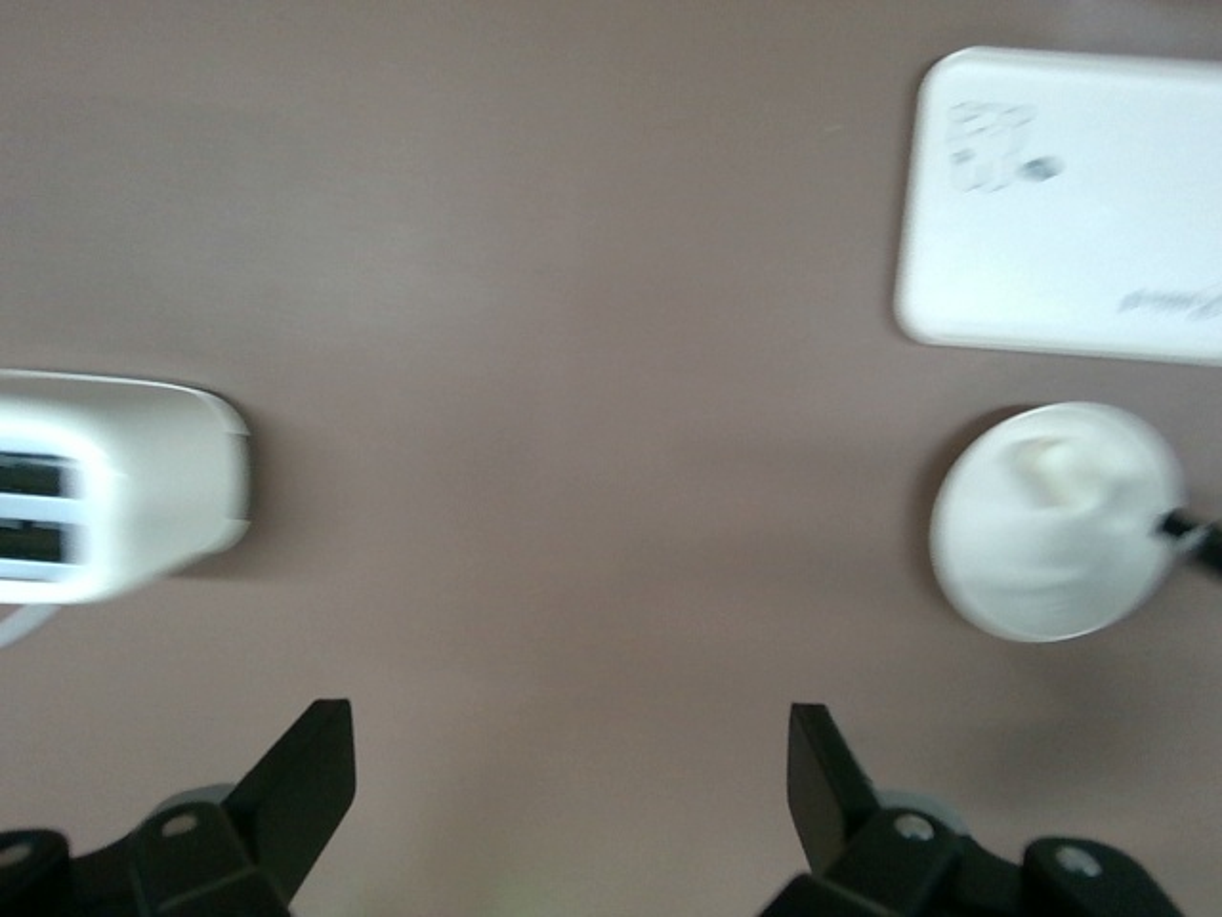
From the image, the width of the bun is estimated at 0.223 m.
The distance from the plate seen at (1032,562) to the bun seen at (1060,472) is 0.079 m.
